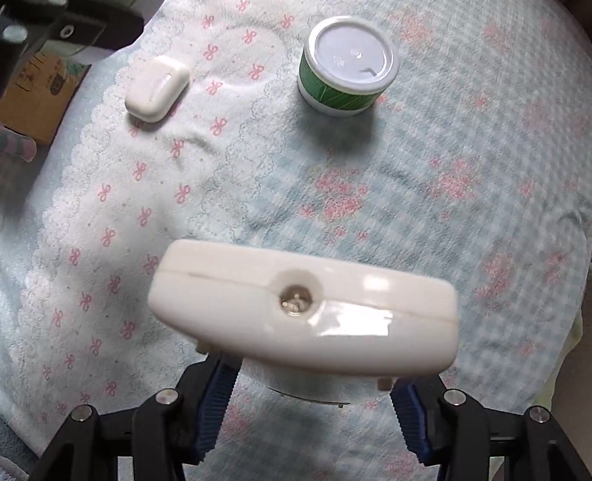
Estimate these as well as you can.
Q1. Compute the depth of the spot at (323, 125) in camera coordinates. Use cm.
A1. Its depth is about 19.1 cm.

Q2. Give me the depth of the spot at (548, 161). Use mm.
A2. 184 mm.

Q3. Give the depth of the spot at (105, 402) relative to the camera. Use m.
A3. Maybe 0.179 m.

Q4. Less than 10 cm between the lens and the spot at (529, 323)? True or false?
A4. False

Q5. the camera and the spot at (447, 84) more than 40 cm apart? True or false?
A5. False

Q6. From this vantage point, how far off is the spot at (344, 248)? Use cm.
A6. Close to 19.4 cm.

